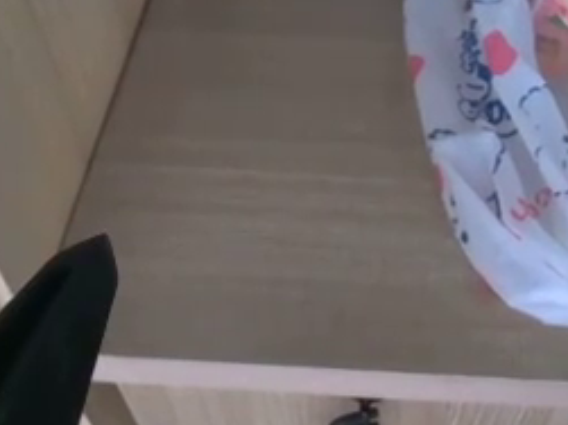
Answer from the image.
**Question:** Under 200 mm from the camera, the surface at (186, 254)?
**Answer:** no

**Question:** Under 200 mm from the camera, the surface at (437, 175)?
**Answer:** no

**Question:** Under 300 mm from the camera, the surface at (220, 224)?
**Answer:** no

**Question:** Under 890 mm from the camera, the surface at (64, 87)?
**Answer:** yes

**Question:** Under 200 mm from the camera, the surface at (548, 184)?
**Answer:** no

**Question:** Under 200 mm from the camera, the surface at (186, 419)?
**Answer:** no

